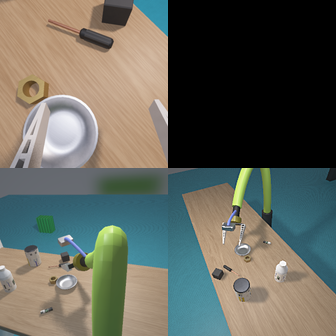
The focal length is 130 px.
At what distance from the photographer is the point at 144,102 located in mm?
197

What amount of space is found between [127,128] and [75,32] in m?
0.182

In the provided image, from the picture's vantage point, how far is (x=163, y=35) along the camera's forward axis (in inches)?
8.47

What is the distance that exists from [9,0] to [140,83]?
11.04 inches

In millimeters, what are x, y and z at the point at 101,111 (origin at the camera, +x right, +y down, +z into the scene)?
(28, 43, 199)

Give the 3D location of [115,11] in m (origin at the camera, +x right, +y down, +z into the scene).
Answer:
(0.048, -0.111, 0.192)

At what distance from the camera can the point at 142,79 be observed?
20.4cm

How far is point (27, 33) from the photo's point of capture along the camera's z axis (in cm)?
23.0

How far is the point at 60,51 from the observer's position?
22.0 centimetres

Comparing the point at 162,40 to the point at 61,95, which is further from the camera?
the point at 162,40

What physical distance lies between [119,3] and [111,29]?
0.045 m

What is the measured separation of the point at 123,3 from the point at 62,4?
4.53 inches

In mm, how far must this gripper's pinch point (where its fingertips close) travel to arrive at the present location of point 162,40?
184

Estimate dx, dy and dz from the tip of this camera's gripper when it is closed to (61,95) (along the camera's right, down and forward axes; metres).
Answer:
(-0.047, -0.003, 0.071)

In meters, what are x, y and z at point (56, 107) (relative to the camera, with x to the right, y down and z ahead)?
(-0.043, 0.036, 0.197)

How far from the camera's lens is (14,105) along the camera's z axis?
20.8 cm

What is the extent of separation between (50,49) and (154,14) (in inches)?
46.02

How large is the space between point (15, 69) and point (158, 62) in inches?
9.46

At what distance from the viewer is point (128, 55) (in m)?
0.212

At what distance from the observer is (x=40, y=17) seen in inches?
9.21

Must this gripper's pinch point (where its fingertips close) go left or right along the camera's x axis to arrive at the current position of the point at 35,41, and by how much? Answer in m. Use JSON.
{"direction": "left", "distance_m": 0.100}

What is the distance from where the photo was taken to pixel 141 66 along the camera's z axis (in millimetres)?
208
